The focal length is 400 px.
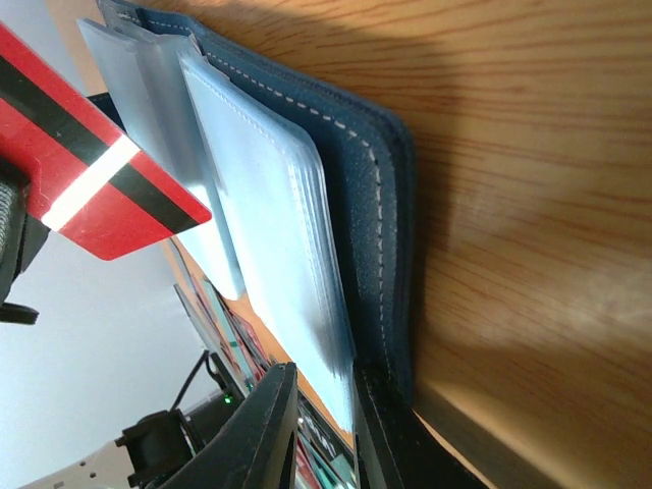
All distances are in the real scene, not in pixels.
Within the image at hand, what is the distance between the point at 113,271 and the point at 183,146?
0.66m

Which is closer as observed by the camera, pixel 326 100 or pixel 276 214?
pixel 326 100

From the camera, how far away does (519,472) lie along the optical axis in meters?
0.07

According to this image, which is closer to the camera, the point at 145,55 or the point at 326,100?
the point at 326,100

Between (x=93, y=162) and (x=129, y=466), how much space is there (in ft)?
1.46

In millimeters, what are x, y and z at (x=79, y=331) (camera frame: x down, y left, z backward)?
(155, 420, -686)

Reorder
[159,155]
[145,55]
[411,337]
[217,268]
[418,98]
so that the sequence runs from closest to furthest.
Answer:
1. [418,98]
2. [411,337]
3. [145,55]
4. [159,155]
5. [217,268]

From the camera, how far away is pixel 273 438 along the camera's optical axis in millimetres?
66

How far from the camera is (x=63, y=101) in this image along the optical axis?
91 millimetres

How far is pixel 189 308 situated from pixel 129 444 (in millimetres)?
249

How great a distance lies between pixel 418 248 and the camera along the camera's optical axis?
0.204 ft

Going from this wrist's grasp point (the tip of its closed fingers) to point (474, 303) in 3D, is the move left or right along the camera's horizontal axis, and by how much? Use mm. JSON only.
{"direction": "right", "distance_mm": 21}

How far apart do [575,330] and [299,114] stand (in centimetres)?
4.8

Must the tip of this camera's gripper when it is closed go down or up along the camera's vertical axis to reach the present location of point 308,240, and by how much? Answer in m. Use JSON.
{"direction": "up", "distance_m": 0.034}

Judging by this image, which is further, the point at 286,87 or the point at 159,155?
the point at 159,155

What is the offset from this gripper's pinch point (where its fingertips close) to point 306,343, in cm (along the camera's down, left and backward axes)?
(-0.8, 0.5, -0.8)

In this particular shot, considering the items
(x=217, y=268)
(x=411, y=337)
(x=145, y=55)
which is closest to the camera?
(x=411, y=337)

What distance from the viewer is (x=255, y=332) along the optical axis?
0.744 ft

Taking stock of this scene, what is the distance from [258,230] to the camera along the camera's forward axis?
0.318 feet

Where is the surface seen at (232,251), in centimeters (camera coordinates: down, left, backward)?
(0.3, 3.3, -14.4)

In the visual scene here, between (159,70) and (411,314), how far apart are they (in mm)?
86

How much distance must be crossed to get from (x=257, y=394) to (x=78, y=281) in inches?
27.83

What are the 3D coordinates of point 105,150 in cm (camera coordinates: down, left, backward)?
(-2.3, 5.5, -10.0)

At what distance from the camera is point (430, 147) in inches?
1.99

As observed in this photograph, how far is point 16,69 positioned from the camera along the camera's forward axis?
0.09 metres

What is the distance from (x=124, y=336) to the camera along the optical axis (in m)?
0.73

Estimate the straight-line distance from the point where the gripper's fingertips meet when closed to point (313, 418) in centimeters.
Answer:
11.0
